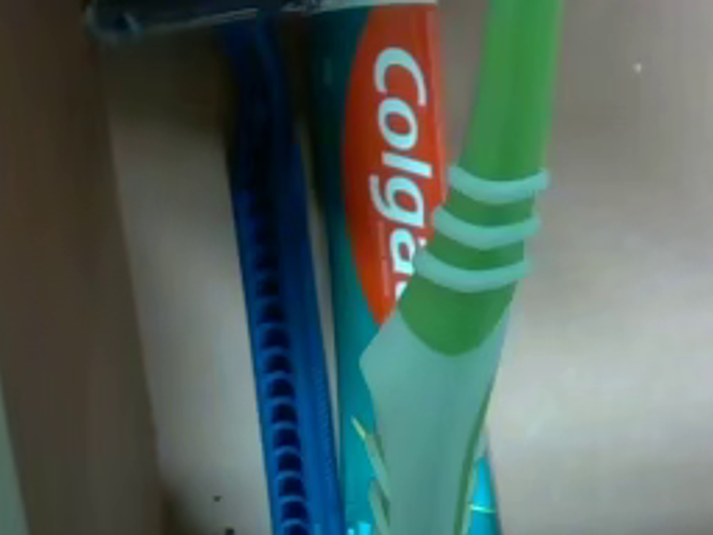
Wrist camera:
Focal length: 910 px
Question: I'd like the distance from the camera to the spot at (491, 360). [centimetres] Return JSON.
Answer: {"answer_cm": 8.2}

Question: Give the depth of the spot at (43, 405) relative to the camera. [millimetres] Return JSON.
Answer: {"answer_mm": 88}

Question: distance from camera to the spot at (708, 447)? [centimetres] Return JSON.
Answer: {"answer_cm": 17.4}

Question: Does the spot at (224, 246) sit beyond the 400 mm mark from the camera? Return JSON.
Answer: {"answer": false}

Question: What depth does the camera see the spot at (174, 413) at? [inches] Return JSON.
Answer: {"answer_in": 6.4}

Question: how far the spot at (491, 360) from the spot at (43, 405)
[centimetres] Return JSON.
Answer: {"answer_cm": 4.3}

